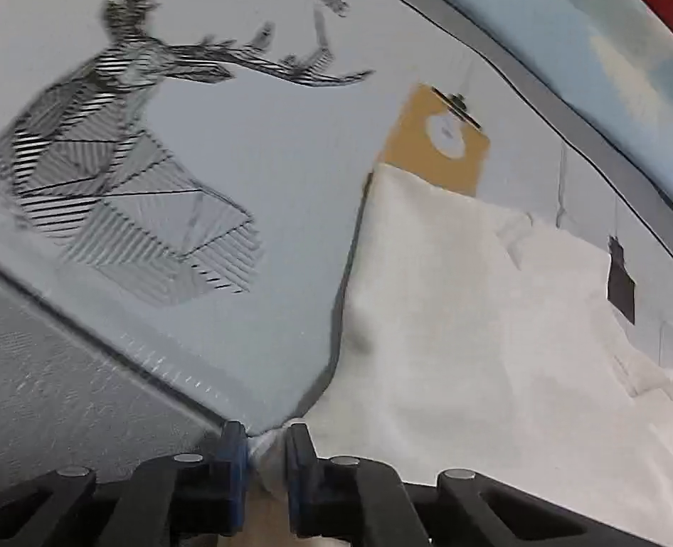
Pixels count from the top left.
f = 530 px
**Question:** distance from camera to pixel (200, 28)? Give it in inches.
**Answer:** ~10.0in

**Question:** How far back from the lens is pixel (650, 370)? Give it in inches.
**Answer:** ~12.7in

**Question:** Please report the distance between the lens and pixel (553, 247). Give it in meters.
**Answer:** ~0.305m

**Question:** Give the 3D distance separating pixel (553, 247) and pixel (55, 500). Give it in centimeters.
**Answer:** ~29.8cm

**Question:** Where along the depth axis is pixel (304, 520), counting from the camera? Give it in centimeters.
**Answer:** ~9.9cm

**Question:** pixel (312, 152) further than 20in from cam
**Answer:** no

